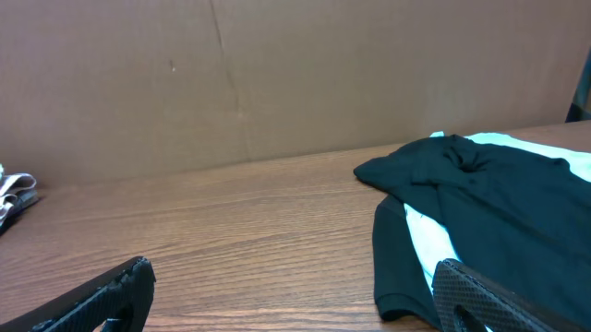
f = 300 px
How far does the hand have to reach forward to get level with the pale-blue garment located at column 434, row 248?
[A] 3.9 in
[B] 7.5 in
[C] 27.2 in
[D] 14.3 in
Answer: B
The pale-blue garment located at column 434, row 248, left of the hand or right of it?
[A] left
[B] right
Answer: B
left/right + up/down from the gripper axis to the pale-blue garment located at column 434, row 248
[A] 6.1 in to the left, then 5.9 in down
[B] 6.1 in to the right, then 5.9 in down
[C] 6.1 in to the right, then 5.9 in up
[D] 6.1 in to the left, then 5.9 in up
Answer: B
